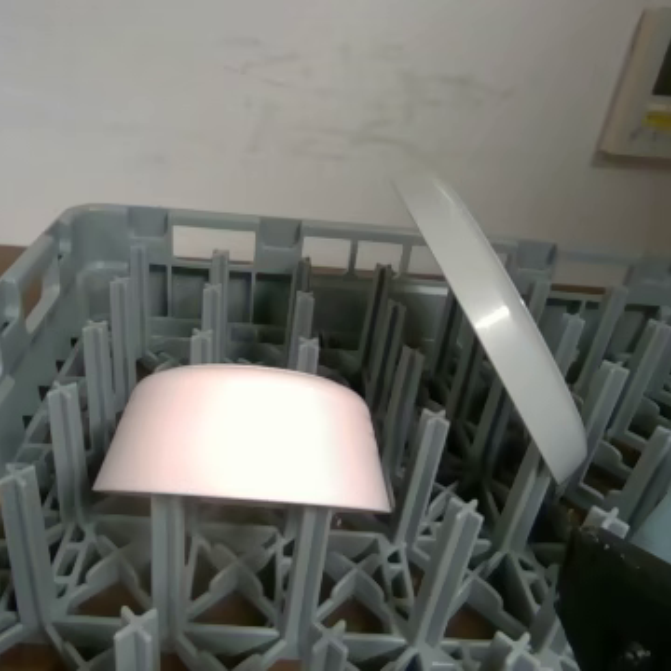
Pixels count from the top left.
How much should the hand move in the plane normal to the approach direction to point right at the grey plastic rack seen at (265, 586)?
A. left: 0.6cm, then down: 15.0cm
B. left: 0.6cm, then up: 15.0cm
A

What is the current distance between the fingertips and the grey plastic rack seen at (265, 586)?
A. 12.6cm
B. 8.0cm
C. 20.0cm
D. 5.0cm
C

